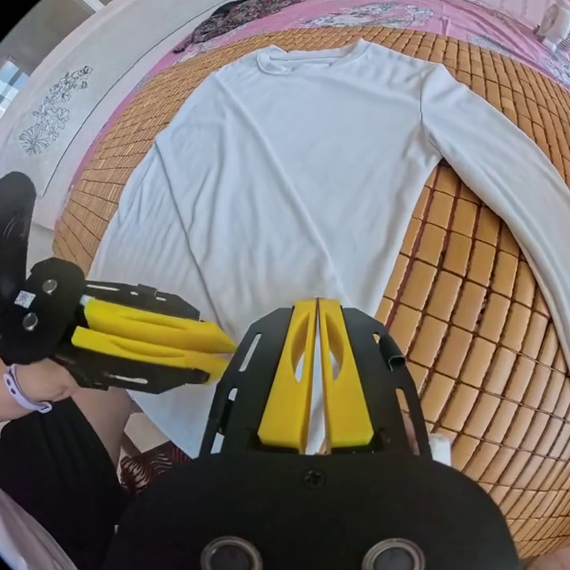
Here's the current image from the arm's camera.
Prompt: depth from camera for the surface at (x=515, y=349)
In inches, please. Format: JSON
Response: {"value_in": 4.2}

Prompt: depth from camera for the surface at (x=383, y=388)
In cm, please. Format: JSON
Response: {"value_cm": 6.5}

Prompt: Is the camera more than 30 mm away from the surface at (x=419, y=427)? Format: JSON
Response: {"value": true}

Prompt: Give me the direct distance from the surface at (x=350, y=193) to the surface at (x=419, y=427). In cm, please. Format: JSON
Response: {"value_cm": 19.0}

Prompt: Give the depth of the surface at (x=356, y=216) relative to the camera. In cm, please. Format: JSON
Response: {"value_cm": 18.5}

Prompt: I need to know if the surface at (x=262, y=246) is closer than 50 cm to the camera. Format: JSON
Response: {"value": true}

